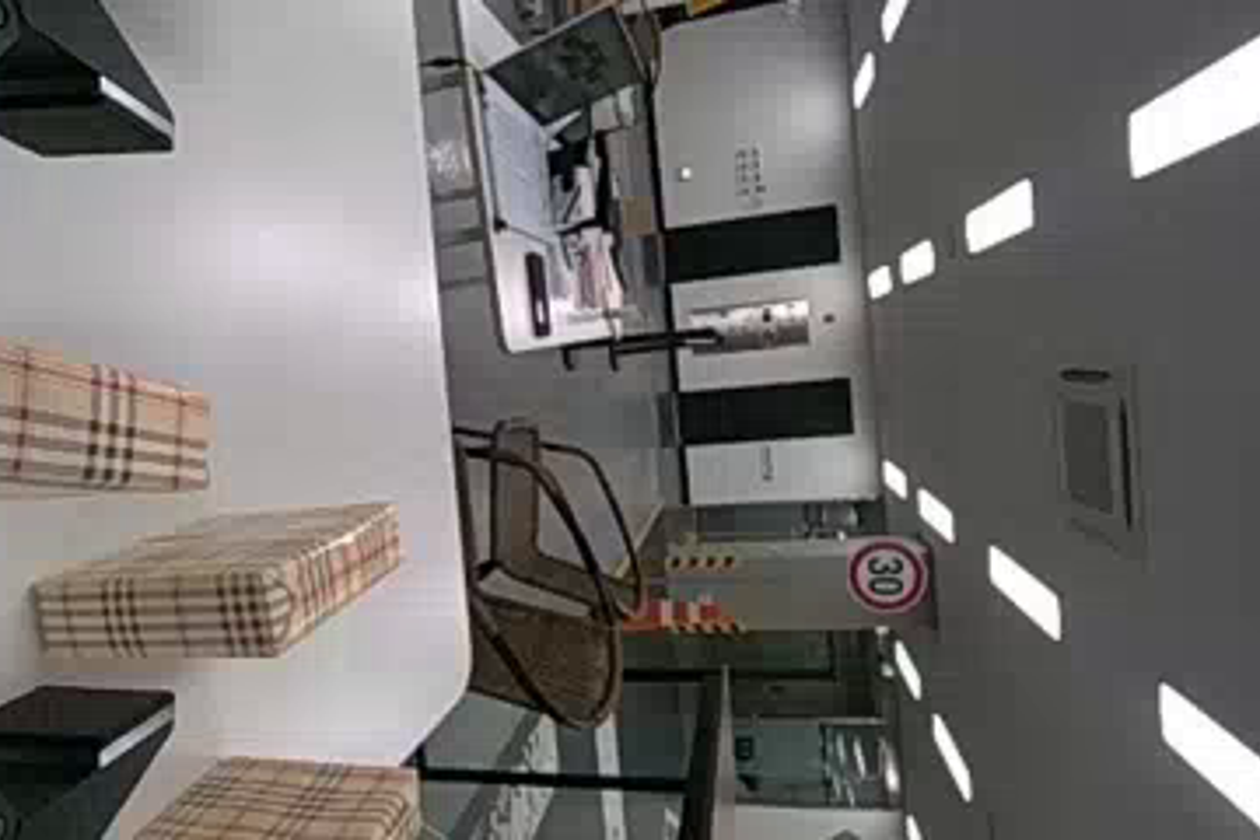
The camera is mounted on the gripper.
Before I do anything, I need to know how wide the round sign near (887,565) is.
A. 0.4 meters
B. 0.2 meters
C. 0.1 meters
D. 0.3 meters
A
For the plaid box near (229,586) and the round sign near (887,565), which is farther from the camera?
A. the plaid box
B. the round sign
B
